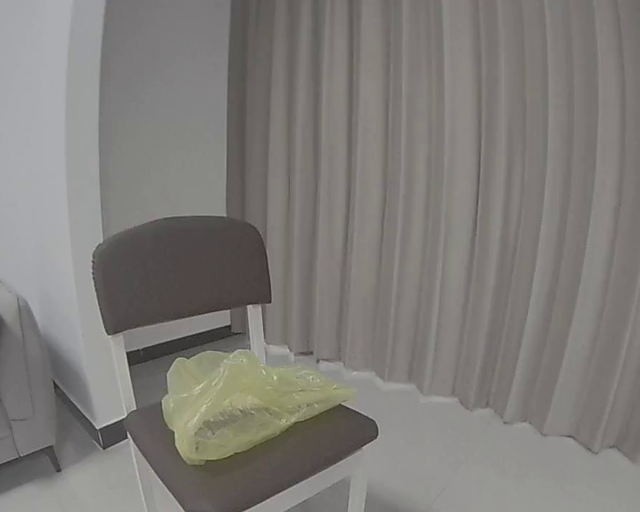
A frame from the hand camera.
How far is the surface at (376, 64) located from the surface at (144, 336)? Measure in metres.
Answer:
Approximately 1.91 m.
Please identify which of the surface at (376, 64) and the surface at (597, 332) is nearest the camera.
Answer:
The surface at (597, 332).
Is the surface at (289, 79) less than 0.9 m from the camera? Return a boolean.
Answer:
False
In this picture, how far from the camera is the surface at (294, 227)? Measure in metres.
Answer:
Approximately 2.10 m.
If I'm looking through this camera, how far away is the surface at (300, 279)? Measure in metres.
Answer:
Approximately 2.10 m.
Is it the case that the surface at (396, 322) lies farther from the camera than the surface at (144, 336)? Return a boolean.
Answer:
False
